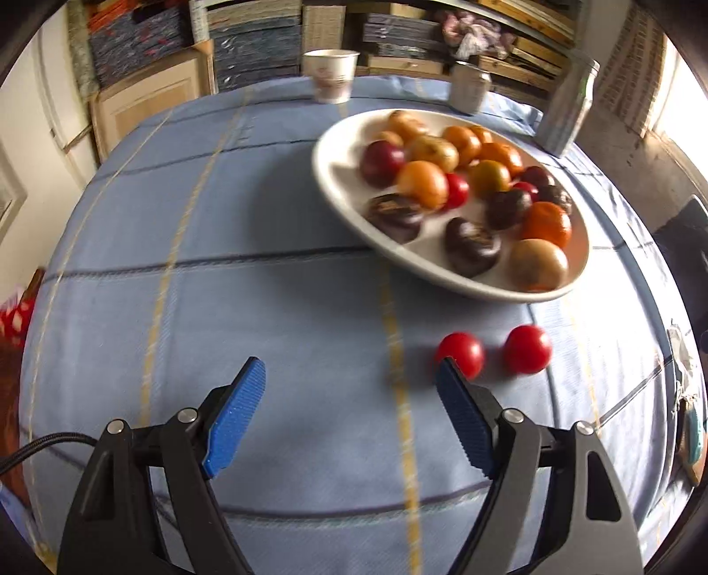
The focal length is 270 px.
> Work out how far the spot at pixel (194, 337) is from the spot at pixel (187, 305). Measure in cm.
2.5 cm
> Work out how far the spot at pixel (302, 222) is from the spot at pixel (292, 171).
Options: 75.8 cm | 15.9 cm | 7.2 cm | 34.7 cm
7.2 cm
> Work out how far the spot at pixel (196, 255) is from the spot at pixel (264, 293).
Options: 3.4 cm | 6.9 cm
6.9 cm
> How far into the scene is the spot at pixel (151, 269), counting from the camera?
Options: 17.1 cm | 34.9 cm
17.1 cm
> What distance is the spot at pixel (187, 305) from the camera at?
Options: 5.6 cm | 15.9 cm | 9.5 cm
15.9 cm
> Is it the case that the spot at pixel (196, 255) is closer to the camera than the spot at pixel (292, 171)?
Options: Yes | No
Yes
